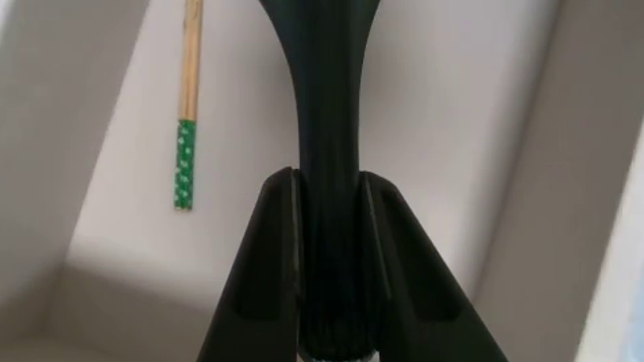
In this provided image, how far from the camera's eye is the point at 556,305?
0.819ft

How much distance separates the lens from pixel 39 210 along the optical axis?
0.303 meters

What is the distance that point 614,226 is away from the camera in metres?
0.221

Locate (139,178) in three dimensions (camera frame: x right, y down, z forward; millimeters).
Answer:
(-150, -2, 358)

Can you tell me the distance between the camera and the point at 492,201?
355 millimetres

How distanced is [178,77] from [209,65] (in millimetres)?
27

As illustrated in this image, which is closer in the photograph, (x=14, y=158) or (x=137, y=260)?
(x=14, y=158)

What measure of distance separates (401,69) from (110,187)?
25.7cm

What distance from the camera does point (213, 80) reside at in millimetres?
366

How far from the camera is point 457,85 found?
1.213ft

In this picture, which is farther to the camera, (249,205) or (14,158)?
(249,205)

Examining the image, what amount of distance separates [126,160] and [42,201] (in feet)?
0.244

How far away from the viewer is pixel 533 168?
0.322m

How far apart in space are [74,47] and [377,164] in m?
0.234

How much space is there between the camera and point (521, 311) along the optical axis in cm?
28.0

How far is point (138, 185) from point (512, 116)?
12.00 inches

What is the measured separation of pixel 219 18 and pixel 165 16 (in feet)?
0.147

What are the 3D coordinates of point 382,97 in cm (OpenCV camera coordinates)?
(4.9, -6.7, 36.8)

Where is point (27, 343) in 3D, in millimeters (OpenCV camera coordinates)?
(-226, 125, 323)

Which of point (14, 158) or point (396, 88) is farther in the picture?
point (396, 88)

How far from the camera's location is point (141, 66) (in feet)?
1.189
